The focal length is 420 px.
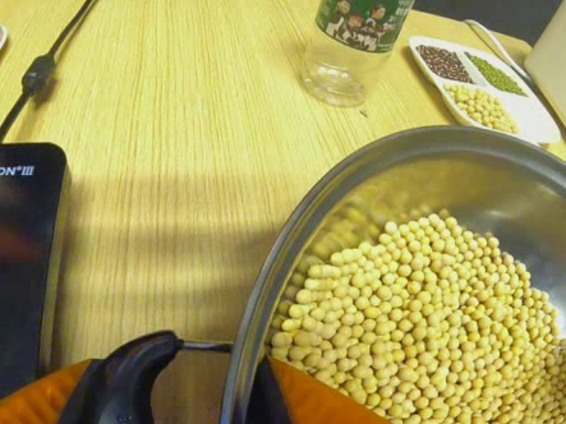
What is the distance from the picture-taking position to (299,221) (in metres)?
0.131

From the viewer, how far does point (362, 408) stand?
0.360 feet

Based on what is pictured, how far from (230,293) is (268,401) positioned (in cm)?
9.0

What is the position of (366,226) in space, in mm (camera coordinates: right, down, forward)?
(39, 8, 189)

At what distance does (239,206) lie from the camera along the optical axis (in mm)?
227

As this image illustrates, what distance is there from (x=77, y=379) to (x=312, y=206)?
101 millimetres

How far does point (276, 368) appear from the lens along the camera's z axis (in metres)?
0.131

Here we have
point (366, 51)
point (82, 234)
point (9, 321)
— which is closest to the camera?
point (9, 321)

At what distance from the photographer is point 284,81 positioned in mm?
311

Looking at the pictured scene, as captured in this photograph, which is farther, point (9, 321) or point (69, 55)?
point (69, 55)

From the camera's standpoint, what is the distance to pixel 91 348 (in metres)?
0.157

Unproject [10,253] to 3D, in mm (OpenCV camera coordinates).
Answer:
(-103, 20, 130)

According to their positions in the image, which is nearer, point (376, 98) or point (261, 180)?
point (261, 180)

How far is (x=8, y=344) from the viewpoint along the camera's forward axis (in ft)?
0.365

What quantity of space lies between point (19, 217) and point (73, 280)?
1.95 inches

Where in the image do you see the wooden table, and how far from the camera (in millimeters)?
(174, 114), 260 millimeters

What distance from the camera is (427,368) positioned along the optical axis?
0.572 ft

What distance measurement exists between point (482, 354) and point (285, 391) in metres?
0.129
